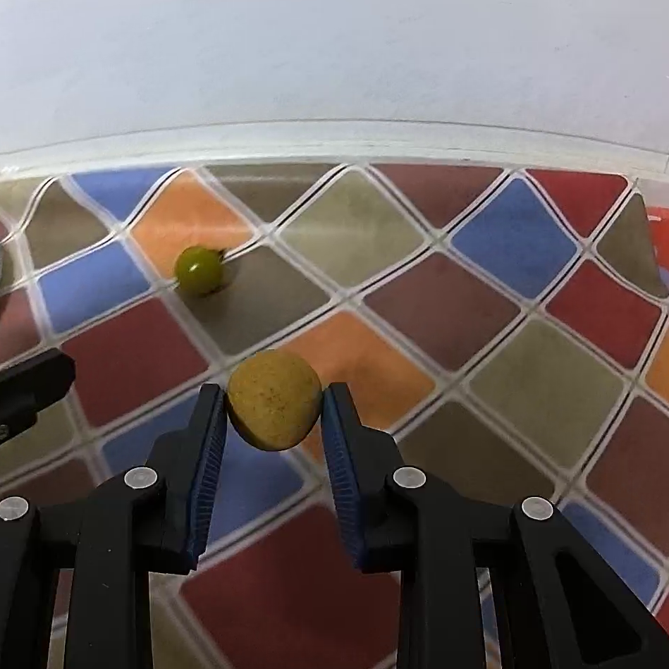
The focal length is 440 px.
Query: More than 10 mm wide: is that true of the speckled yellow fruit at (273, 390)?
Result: yes
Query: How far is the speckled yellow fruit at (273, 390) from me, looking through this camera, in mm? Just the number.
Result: 112
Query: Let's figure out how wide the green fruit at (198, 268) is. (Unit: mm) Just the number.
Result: 28
